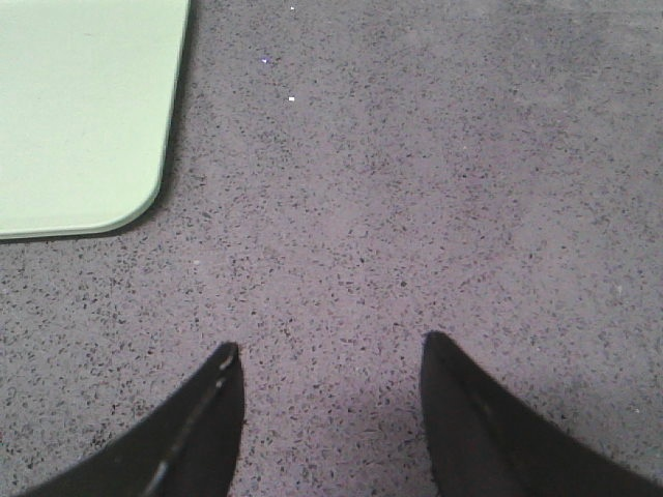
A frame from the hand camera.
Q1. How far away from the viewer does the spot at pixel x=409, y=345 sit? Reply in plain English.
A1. The distance between the lens and the spot at pixel x=409, y=345 is 10.2 in.

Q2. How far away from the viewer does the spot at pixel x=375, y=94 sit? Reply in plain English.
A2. The distance between the lens and the spot at pixel x=375, y=94 is 14.4 in.

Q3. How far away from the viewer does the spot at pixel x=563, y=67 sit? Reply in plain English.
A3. The distance between the lens and the spot at pixel x=563, y=67 is 14.7 in.

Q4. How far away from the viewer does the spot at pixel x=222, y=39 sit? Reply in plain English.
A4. The distance between the lens and the spot at pixel x=222, y=39 is 16.1 in.

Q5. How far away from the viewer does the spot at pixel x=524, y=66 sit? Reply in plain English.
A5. The distance between the lens and the spot at pixel x=524, y=66 is 14.8 in.

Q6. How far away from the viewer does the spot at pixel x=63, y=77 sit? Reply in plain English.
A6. The distance between the lens and the spot at pixel x=63, y=77 is 15.2 in.

